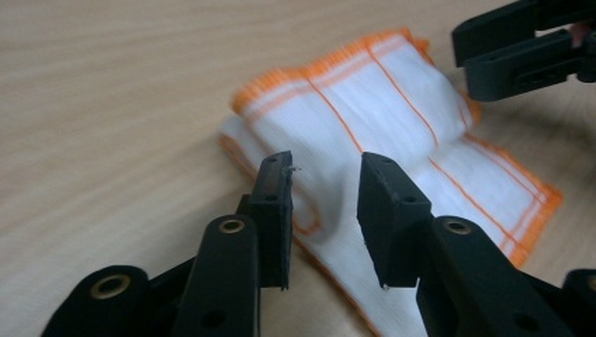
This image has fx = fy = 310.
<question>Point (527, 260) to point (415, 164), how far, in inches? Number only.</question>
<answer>3.1</answer>
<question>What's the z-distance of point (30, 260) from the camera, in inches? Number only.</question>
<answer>4.3</answer>
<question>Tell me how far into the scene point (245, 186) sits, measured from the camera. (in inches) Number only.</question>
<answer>5.6</answer>
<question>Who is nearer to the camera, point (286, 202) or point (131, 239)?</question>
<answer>point (286, 202)</answer>
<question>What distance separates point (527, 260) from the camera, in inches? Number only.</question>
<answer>6.0</answer>
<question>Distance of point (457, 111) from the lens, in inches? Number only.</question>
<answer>6.3</answer>
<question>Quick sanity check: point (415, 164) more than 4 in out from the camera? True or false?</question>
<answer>true</answer>
